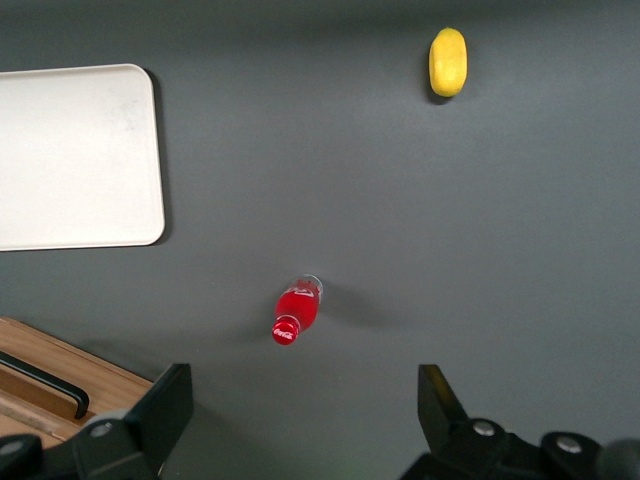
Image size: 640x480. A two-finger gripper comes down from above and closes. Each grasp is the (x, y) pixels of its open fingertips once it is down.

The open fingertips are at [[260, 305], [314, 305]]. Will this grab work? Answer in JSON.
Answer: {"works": false, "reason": "slips"}

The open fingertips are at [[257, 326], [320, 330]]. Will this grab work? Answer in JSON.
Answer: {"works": true}

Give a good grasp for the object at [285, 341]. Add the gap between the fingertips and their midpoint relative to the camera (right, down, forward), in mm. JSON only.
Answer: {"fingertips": [[268, 315], [308, 333]], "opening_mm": 49, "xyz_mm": [-41, 97, 442]}

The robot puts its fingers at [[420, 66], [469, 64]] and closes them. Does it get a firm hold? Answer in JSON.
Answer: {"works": true}

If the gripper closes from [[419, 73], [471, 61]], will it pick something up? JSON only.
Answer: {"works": true}

